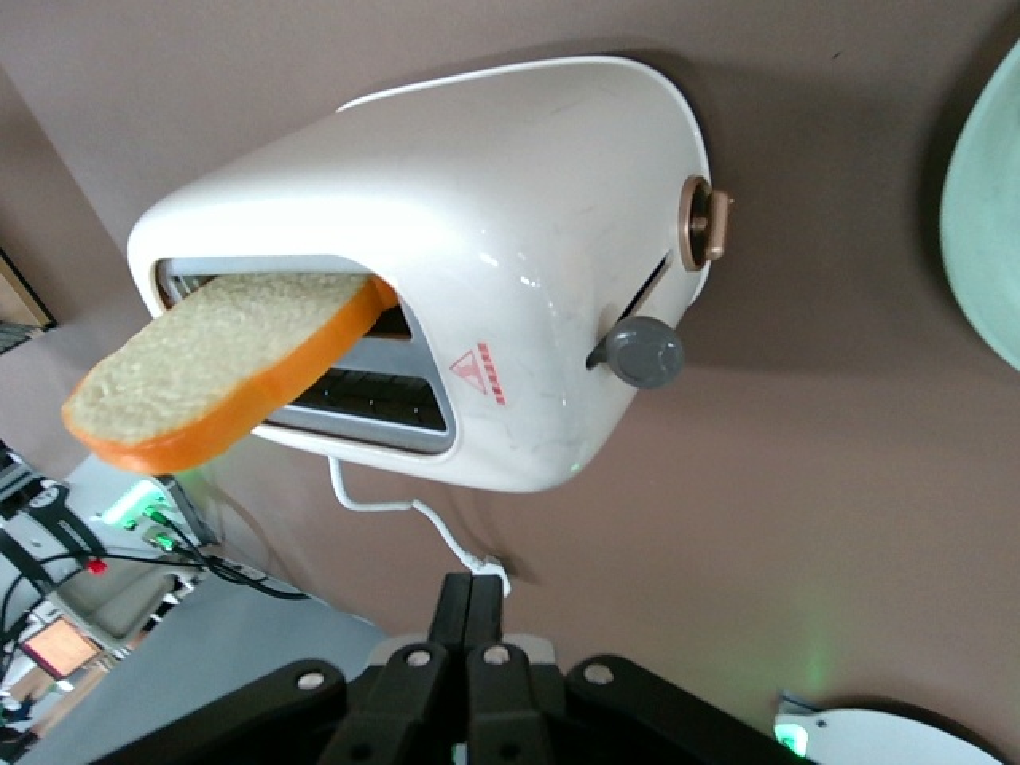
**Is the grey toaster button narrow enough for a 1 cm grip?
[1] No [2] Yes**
[1] No

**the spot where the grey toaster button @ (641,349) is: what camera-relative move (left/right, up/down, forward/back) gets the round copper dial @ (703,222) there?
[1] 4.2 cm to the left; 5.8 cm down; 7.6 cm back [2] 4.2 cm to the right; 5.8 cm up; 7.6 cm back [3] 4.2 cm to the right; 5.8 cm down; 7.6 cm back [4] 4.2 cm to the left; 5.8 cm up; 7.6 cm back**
[1] 4.2 cm to the left; 5.8 cm down; 7.6 cm back

